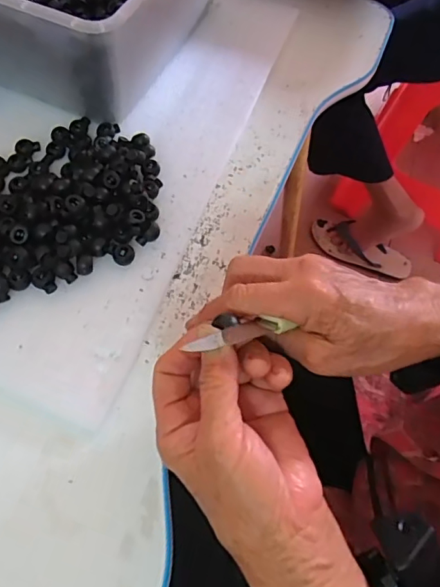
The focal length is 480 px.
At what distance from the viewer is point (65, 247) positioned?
1.223ft

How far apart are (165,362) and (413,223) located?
915 mm

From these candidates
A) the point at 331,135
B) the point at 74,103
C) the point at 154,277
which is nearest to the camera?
the point at 154,277

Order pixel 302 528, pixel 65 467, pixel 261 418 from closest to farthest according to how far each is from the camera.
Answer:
pixel 302 528, pixel 261 418, pixel 65 467

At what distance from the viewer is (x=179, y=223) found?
419 millimetres

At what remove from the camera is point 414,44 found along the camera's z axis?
77.2cm

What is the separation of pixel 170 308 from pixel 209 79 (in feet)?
0.867

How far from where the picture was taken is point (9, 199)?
380 mm

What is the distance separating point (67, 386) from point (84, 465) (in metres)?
0.053

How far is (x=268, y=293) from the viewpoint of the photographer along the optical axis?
29.1 cm

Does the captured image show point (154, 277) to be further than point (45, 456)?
Yes

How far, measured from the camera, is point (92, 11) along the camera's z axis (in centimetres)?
37.5

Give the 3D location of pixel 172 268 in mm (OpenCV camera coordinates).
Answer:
(-41, -24, 406)

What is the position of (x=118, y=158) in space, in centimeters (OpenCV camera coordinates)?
(-9.2, -12.3, 41.7)

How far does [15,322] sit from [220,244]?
0.178m

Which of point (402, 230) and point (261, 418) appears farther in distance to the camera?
point (402, 230)

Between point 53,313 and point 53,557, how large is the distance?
15.4cm

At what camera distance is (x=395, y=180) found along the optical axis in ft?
3.283

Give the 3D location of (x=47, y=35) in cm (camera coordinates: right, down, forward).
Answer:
(-13.8, -20.5, 34.7)

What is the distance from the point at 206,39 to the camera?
0.528 m

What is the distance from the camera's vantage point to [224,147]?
46.4 cm

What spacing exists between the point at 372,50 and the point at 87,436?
1.696 ft

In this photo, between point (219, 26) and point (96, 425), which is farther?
point (219, 26)
